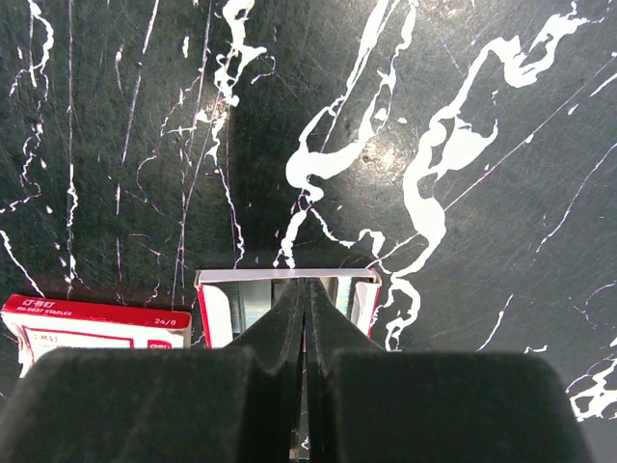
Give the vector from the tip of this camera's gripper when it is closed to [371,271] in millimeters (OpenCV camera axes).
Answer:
(26, -5, 1)

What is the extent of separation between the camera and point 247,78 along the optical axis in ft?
0.361

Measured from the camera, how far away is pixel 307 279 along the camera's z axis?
143 millimetres

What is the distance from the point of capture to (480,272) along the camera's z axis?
15.4cm

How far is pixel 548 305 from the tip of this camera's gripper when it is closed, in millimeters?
110

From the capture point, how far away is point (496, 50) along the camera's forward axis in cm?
10.9

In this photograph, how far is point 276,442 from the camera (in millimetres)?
56

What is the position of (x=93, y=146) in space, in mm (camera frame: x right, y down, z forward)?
(-68, -28, 118)

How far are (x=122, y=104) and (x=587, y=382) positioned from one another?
0.824ft

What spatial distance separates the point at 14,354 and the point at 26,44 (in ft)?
0.441

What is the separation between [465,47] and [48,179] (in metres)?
0.137

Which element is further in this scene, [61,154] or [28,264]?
[28,264]

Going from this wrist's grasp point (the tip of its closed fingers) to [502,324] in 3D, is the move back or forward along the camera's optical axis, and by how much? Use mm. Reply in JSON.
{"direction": "forward", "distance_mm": 22}

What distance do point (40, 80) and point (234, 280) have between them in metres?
0.087

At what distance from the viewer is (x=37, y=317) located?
141 mm

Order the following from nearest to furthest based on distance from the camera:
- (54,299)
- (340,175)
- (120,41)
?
1. (120,41)
2. (340,175)
3. (54,299)

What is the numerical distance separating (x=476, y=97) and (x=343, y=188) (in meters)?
0.050

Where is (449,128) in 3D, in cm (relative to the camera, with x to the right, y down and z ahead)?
(4.5, -3.4, 12.1)

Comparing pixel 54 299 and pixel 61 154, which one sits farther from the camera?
pixel 54 299

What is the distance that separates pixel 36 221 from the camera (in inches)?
5.18

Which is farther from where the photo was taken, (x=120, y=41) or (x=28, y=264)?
(x=28, y=264)

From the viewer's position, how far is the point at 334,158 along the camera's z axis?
12.5 centimetres

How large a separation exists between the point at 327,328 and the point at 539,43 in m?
0.102

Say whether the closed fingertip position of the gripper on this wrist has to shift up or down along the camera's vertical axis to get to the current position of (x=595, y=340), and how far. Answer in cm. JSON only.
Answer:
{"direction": "down", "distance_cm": 3.1}

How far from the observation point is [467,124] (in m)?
0.121

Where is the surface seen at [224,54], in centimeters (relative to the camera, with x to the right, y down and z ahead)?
(-2.4, -5.1, 10.6)

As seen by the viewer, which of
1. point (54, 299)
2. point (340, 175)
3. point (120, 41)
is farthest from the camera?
point (54, 299)
